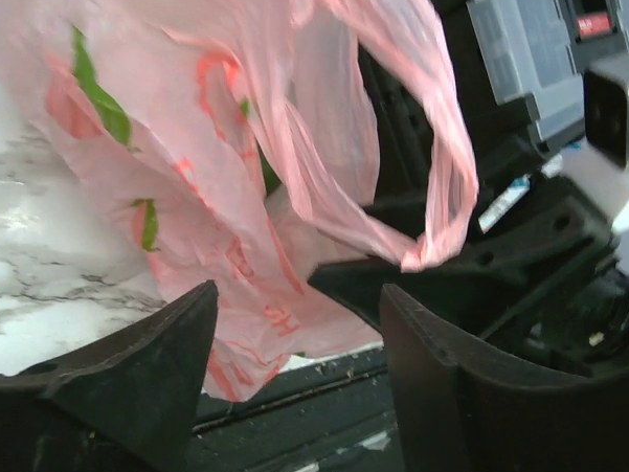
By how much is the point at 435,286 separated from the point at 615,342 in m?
0.107

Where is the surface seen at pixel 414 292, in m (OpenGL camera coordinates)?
(0.046, -0.026, -0.188)

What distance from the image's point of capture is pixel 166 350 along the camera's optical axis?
3.90 inches

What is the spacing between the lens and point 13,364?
0.262m

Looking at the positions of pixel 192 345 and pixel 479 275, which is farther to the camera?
pixel 479 275

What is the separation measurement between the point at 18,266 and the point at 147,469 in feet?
0.800

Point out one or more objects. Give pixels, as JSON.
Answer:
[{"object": "bag", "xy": [187, 142]}]

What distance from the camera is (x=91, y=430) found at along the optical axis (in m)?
0.066

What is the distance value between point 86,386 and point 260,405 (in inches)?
12.82

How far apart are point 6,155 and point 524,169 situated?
0.323 metres

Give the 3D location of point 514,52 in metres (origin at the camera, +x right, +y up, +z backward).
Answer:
(0.135, 0.123, -0.275)

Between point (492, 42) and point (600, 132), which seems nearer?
point (600, 132)

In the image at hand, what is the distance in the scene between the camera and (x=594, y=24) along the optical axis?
15.08 inches

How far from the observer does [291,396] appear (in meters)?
0.383

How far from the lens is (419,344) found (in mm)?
97

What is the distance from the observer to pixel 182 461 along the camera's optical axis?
0.111 metres

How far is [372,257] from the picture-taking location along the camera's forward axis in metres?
0.190

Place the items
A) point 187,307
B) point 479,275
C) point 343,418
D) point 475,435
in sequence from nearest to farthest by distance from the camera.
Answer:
point 475,435 < point 187,307 < point 479,275 < point 343,418
